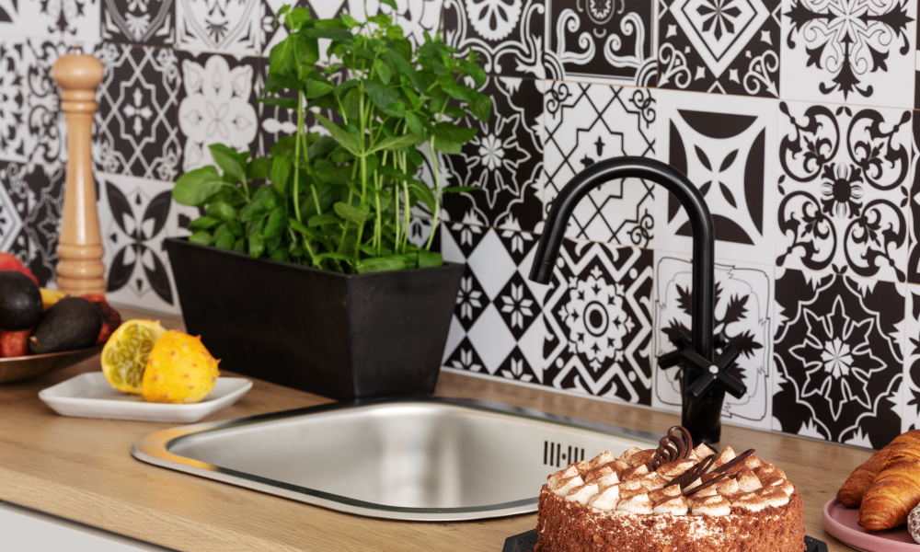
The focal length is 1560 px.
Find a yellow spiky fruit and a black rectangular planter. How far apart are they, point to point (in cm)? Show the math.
Yellow spiky fruit: pixel (178, 370), depth ≈ 157.9 cm
Black rectangular planter: pixel (316, 321), depth ≈ 163.0 cm
Gap across the image ≈ 14.3 cm
Depth gap = 163.0 - 157.9 = 5.1 cm
Total distance = √(gap across the image² + depth gap²) = √(14.3² + 5.1²) = 15.2 cm
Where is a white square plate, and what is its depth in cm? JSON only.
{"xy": [132, 405], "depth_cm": 157.6}
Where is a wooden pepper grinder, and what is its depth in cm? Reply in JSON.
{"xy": [79, 178], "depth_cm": 193.1}
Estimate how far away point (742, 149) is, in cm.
156.1
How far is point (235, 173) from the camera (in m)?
1.743
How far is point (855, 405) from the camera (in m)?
1.531
